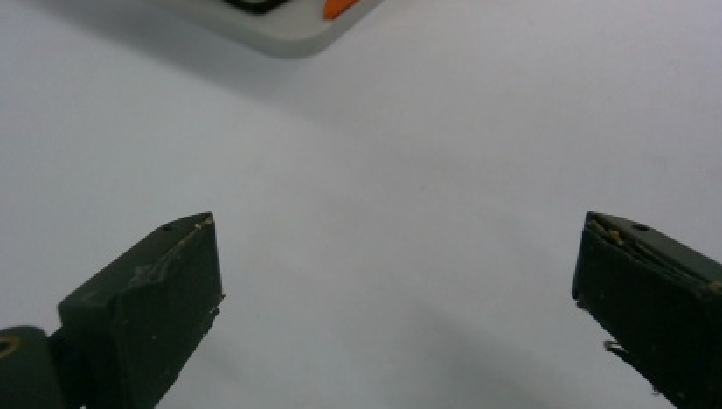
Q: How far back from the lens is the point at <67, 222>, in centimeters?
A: 15.6
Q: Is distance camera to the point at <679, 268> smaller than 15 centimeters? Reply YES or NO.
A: YES
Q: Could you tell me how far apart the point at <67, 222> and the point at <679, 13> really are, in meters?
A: 0.366
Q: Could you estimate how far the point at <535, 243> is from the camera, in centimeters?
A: 15.1
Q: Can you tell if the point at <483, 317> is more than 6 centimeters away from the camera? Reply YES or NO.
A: YES
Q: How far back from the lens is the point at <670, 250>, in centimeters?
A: 7.0
